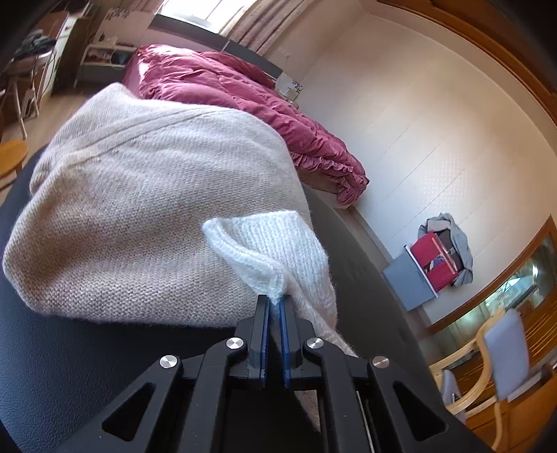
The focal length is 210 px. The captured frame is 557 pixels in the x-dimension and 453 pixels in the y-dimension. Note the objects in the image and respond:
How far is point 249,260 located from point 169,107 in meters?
0.15

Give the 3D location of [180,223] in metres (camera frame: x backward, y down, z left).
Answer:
(-0.116, -0.012, 0.055)

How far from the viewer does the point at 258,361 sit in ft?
0.23

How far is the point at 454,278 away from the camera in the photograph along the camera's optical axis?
1.37m

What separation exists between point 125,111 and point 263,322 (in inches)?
7.21

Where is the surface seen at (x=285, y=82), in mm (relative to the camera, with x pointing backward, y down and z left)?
(-2402, -2281, -158)

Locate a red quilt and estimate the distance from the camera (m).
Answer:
(244,104), 0.619 m

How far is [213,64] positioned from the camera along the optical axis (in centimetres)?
83.9

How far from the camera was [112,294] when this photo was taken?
0.282 ft

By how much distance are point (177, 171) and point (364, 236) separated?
2314mm

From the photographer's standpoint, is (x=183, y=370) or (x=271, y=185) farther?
(x=271, y=185)

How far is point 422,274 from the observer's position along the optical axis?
157.7cm

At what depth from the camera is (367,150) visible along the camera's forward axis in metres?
2.23

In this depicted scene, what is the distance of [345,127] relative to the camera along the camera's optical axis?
236.9cm

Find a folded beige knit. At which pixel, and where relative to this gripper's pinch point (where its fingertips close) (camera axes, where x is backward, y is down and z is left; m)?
(150, 216), offset (0.027, -0.050, 0.069)

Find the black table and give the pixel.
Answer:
(70, 366)

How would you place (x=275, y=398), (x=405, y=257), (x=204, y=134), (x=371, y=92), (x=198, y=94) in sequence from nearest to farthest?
(x=275, y=398) < (x=204, y=134) < (x=198, y=94) < (x=405, y=257) < (x=371, y=92)

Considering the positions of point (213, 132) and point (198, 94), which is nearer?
point (213, 132)

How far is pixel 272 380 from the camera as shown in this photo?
12.8 centimetres

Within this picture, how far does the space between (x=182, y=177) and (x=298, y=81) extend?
351.8 cm
